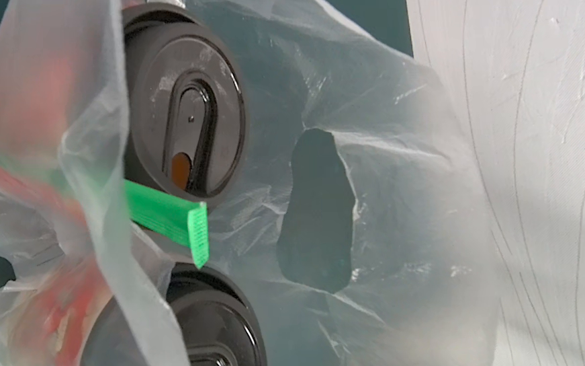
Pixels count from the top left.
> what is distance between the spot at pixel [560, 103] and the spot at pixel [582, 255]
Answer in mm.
182 mm
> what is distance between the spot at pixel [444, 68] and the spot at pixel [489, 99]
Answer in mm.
76 mm
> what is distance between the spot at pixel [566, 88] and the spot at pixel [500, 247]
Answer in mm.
212 mm
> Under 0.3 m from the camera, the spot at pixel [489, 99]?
no
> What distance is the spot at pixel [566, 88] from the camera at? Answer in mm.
627 mm
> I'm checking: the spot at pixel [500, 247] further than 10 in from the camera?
yes
